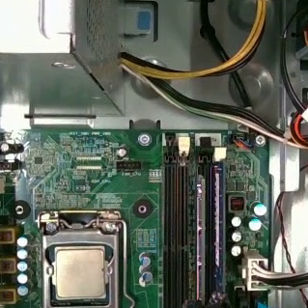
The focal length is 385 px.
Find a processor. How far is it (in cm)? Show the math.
Position in the image: (81, 274)
Opposite edges: (78, 246), (80, 299)
Apparent size = √((80 - 78)² + (299 - 246)²) = 53 px
Physical size ≈ 3.3 cm
Depth = focal length × physical size / apparent size = 385 × 3.3 / 53 = 24.0 cm
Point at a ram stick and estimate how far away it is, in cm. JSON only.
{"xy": [216, 219], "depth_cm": 22.8}
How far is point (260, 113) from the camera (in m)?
0.253
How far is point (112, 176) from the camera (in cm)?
23.8
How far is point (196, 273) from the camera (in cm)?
23.6
